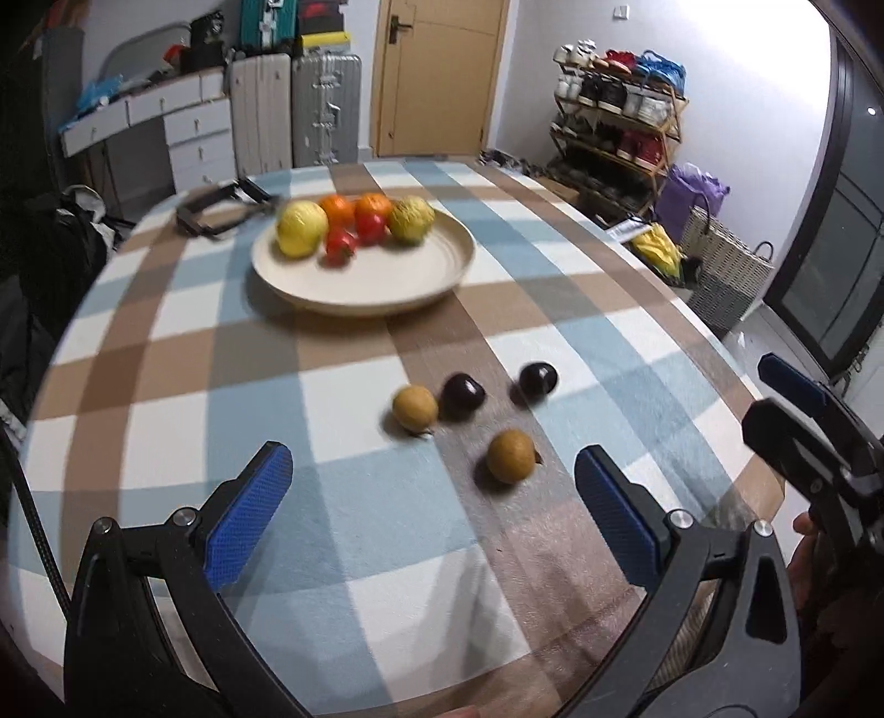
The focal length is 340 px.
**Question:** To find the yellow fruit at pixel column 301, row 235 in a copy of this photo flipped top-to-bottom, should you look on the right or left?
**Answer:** left

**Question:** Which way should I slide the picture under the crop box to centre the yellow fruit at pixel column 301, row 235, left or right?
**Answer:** right

